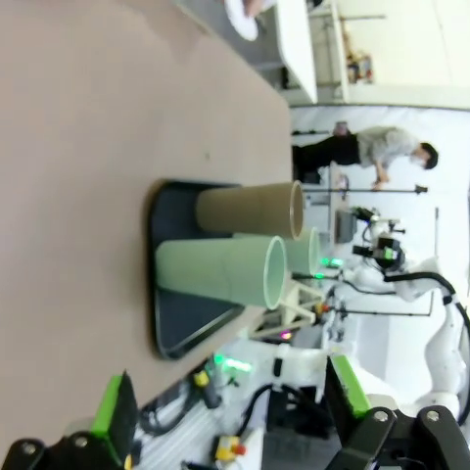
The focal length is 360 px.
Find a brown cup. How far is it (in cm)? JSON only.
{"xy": [269, 210], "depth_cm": 48.7}
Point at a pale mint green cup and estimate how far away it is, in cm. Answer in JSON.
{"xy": [232, 269], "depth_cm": 40.6}
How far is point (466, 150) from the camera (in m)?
2.892
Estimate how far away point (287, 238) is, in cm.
50.2
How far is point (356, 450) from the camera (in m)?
0.075
